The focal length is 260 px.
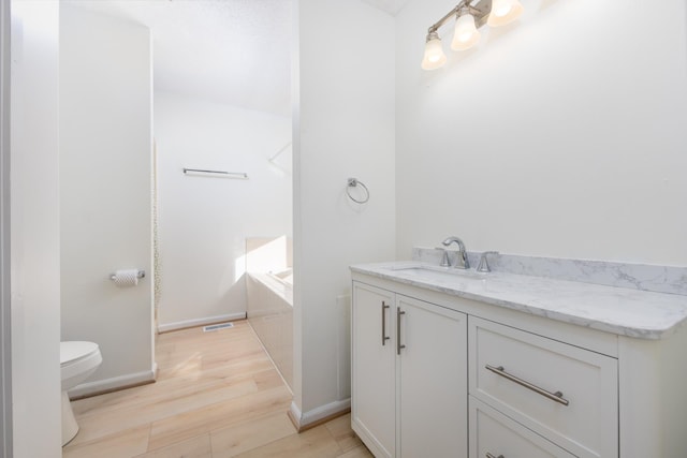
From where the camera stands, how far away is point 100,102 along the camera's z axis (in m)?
1.85

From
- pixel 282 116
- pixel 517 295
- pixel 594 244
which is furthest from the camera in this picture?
pixel 282 116

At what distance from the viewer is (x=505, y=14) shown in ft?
3.52

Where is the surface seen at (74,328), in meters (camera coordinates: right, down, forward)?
(-1.82, 0.68, 1.78)

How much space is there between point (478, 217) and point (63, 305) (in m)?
2.66

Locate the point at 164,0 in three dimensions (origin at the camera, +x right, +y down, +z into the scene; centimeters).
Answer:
(-117, -149, 172)

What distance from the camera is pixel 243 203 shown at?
10.7ft

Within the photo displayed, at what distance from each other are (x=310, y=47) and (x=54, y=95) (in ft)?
3.79

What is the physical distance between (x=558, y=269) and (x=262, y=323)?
7.59ft

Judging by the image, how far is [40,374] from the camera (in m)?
0.81

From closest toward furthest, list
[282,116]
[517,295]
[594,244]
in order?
[517,295], [594,244], [282,116]

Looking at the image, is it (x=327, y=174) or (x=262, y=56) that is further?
(x=262, y=56)

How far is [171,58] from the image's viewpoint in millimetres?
2318

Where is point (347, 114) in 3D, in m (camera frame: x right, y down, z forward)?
(0.02, -0.71, 1.63)

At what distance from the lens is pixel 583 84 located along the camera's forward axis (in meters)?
0.98

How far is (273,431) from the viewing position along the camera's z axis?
1.44m

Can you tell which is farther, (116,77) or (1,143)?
(116,77)

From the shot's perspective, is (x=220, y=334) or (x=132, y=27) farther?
(x=220, y=334)

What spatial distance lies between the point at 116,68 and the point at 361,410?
2752mm

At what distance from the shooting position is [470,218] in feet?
4.50

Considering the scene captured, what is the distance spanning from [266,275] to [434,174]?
224 centimetres

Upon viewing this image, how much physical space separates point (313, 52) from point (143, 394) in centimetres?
248

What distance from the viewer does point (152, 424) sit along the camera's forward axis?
1518mm
